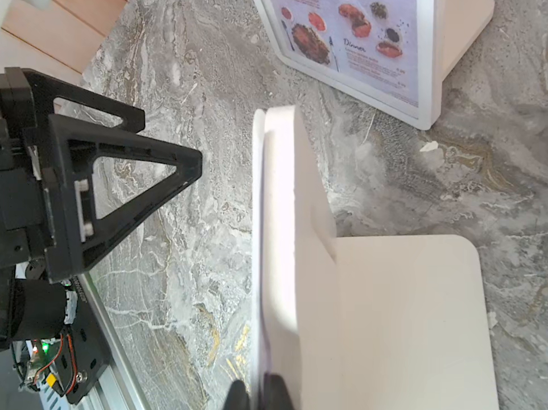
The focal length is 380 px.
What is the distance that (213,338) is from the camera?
14.13 inches

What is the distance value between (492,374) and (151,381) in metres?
0.30

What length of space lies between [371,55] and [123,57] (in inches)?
15.78

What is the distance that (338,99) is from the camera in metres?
0.34

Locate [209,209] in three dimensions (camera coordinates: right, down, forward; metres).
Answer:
(-0.068, 0.003, 0.392)

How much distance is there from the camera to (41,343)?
471 mm

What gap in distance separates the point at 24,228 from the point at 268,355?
14.0 cm

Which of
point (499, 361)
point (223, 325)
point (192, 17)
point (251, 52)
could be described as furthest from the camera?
point (192, 17)

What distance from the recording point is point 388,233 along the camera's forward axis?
0.30 metres

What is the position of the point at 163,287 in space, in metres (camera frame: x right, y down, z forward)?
(-0.118, 0.080, 0.404)

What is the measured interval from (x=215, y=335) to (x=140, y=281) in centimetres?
11.8

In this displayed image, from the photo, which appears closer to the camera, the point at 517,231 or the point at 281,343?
the point at 281,343

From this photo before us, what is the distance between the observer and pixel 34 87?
0.20 metres

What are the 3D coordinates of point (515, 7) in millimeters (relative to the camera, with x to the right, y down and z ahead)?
(179, -137, 282)

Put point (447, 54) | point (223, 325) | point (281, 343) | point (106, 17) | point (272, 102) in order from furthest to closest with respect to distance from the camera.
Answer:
point (106, 17) → point (272, 102) → point (223, 325) → point (447, 54) → point (281, 343)

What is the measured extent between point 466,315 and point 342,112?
0.18 meters

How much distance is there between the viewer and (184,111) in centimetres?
44.4

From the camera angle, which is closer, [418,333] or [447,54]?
[418,333]

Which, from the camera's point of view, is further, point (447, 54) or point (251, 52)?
point (251, 52)

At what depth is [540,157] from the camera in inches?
10.14

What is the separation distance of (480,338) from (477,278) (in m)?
0.04

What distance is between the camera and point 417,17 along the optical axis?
213 millimetres

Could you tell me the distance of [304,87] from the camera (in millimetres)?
363
